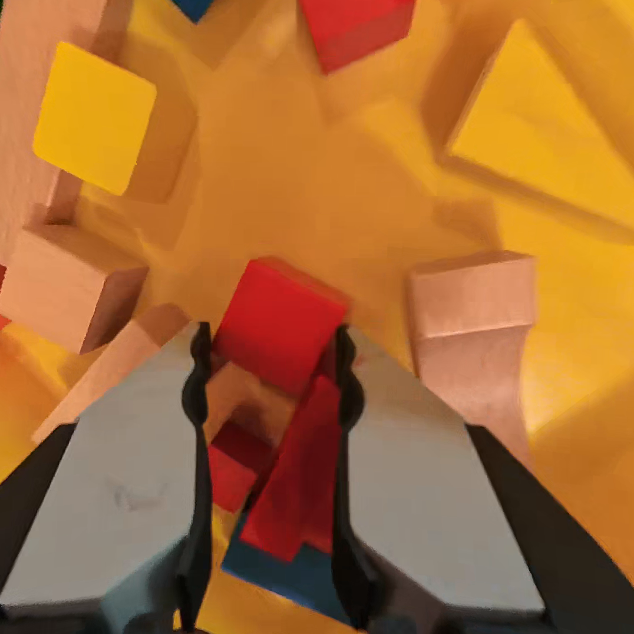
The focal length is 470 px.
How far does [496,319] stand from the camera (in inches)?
5.02

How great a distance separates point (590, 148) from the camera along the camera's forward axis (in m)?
0.123

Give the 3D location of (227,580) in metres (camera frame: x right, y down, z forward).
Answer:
(-0.036, 0.107, 0.178)

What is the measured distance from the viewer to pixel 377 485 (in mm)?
79

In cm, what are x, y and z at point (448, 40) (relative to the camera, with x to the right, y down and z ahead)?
(3.5, -7.5, 14.5)

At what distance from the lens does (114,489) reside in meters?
0.074

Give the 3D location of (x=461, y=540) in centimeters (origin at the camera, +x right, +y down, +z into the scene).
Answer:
(2.1, 3.4, 7.0)

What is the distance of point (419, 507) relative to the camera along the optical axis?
2.96 inches

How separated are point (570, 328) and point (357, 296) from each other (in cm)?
6.6

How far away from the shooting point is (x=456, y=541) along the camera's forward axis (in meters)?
0.070

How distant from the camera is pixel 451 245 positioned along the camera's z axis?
0.154 m

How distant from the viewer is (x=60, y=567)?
0.060 meters

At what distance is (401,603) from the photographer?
63 mm
